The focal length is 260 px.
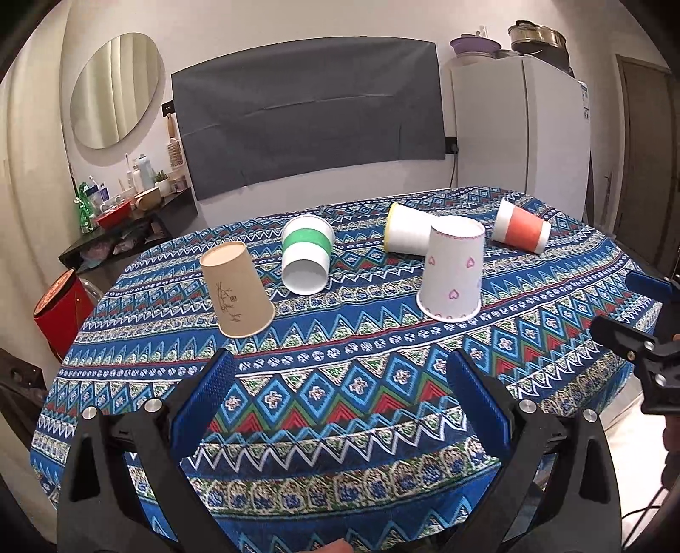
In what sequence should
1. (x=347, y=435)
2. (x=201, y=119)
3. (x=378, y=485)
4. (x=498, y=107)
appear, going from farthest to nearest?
(x=201, y=119)
(x=498, y=107)
(x=347, y=435)
(x=378, y=485)

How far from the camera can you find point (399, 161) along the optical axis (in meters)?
1.074

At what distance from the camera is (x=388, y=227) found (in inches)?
13.15

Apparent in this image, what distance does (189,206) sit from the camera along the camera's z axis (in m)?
0.936

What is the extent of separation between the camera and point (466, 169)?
106.3 centimetres

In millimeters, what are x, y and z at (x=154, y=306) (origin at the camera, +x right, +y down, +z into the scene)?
(-282, 44, 327)

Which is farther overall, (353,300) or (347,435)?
(353,300)

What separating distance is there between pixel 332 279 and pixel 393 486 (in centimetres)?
24.6

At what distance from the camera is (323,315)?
0.916ft

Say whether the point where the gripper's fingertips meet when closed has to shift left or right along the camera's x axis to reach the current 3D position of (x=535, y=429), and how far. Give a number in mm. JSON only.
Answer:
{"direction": "right", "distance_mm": 57}

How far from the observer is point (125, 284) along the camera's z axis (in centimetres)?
40.5

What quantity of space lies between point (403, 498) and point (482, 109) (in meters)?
1.220

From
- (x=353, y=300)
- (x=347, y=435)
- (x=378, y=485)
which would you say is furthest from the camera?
(x=353, y=300)

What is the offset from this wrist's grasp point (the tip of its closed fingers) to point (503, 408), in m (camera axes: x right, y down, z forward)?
(0.052, 0.007, -0.067)

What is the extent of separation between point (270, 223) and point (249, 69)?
2.547 ft

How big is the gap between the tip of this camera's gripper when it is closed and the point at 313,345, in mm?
120

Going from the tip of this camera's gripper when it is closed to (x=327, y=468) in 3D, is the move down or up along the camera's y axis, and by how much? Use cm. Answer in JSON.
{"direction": "down", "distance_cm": 9.0}

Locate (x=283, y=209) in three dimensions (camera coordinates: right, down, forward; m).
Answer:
(-0.242, -0.292, 1.092)

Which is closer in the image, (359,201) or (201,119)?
(359,201)

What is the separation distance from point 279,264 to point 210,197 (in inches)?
32.56

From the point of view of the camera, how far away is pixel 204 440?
15.7 centimetres

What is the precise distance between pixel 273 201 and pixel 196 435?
1.091 meters

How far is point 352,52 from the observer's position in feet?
2.600

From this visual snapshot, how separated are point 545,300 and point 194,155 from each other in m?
1.194

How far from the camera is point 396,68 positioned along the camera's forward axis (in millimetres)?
849

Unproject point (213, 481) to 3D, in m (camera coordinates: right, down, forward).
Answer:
(-0.090, 0.145, 0.127)
